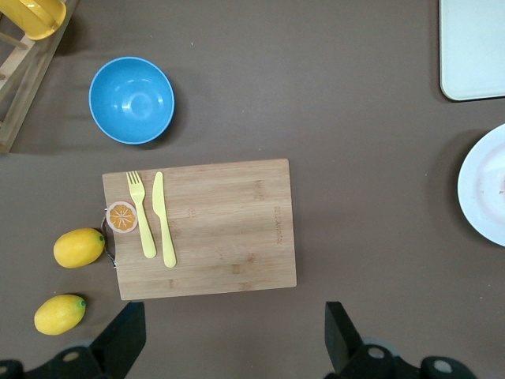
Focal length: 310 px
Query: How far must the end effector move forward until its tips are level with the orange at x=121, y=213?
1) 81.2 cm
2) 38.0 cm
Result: 2
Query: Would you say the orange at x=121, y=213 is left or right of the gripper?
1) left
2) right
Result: 1
